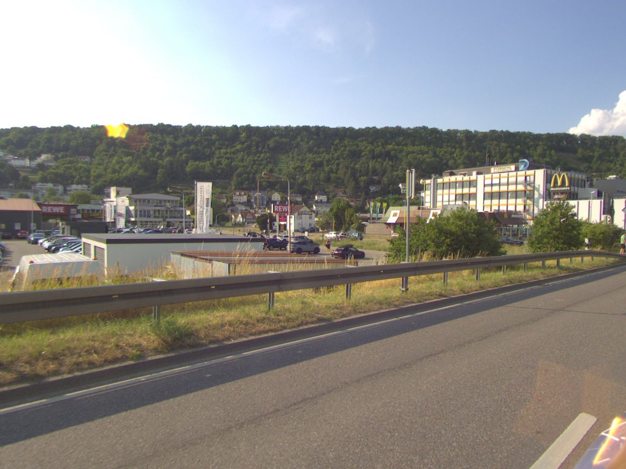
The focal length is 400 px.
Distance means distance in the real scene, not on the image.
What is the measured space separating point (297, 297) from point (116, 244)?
13.7 m

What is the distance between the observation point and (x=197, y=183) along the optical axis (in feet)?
105

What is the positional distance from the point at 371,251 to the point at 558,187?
1615 inches

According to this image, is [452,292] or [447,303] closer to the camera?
[447,303]

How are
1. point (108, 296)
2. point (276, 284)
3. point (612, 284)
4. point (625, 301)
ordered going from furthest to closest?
point (612, 284) > point (625, 301) > point (276, 284) > point (108, 296)

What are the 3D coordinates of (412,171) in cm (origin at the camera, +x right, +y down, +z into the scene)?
(228, -140, 949)

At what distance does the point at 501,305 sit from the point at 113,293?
7567mm

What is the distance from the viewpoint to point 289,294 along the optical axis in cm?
904

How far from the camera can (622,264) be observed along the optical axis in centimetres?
2181

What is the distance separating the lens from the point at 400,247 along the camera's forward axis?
18.1 m

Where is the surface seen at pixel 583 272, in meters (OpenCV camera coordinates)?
(10.62, 1.45, 16.61)

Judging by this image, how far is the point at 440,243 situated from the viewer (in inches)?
667

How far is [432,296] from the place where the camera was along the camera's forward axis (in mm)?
8966

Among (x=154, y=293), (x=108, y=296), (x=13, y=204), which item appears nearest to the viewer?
(x=108, y=296)

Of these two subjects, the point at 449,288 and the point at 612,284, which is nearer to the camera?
the point at 449,288

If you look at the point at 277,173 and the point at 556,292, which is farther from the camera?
the point at 277,173

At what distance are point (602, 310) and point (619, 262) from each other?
54.2 ft

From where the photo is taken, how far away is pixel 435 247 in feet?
53.6

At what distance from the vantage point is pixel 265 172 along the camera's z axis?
2037cm

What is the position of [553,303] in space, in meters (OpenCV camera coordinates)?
(5.20, 1.45, 9.11)

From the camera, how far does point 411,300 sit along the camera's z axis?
8347 mm

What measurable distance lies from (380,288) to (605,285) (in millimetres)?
7481

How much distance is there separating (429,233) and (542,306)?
29.9 ft
